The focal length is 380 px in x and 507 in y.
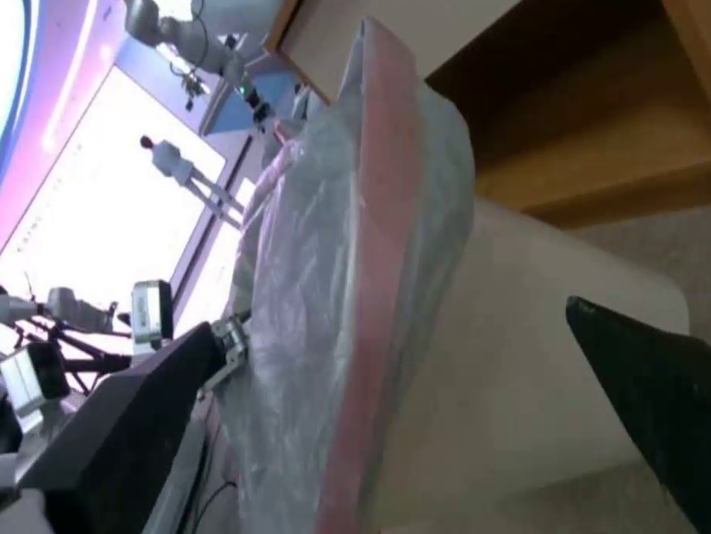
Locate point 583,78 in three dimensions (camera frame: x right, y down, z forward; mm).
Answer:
(331, -205, 540)

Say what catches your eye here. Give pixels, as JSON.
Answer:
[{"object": "trash can", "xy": [521, 379]}]

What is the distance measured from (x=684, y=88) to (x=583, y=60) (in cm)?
16.5

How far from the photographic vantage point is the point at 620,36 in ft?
1.685

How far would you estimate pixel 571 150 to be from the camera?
51.1cm

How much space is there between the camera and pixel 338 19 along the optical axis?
447mm

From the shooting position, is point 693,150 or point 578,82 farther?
point 578,82

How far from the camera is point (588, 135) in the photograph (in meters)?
0.497

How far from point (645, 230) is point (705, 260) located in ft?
0.232

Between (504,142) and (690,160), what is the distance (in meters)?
0.283

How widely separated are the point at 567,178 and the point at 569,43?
0.676 feet

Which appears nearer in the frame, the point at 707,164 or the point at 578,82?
the point at 707,164

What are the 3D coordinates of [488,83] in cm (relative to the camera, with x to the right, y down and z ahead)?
(26.4, -27.3, 74.2)

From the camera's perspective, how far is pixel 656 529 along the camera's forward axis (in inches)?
13.52

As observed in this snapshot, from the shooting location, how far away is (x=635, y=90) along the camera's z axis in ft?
1.517

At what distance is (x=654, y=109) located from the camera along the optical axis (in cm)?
43.3

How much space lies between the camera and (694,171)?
384 millimetres
